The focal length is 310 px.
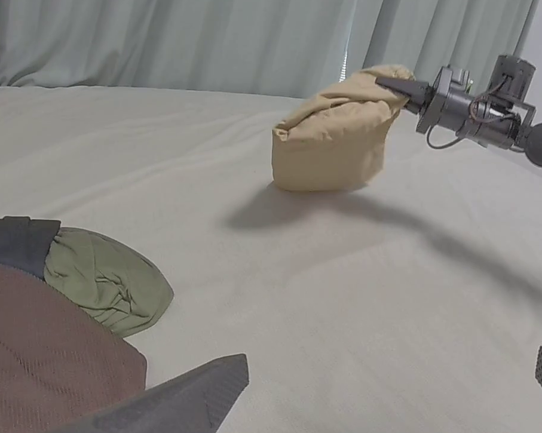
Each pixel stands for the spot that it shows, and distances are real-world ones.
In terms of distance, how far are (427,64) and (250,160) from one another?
1.355 m

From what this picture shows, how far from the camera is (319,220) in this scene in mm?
475

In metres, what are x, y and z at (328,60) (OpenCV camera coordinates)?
(0.215, -0.682, 1.253)

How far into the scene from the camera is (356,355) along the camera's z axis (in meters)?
0.281

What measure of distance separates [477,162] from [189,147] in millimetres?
900

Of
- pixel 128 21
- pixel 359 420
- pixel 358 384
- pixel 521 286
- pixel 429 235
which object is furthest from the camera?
pixel 128 21

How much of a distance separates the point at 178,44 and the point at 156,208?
2.833ft

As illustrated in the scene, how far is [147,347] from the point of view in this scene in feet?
0.910

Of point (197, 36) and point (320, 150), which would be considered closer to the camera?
point (320, 150)

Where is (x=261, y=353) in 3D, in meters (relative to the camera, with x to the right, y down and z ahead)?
(-0.014, 0.125, 0.281)

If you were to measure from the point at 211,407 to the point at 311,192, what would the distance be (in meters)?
0.477

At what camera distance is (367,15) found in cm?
116.5

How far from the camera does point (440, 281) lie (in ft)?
1.221

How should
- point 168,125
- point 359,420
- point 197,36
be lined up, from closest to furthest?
point 359,420 → point 168,125 → point 197,36

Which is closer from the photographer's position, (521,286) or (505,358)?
(505,358)

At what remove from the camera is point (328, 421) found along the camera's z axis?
226 mm

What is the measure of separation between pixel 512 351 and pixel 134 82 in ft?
4.222

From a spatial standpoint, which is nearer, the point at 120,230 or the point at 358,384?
the point at 358,384

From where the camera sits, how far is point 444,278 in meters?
0.377

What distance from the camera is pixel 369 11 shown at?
1.156m

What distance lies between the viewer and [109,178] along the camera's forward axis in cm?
50.2

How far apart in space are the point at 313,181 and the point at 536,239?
480 mm

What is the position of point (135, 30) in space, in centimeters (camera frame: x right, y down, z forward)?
(-50.1, -60.9, 98.3)
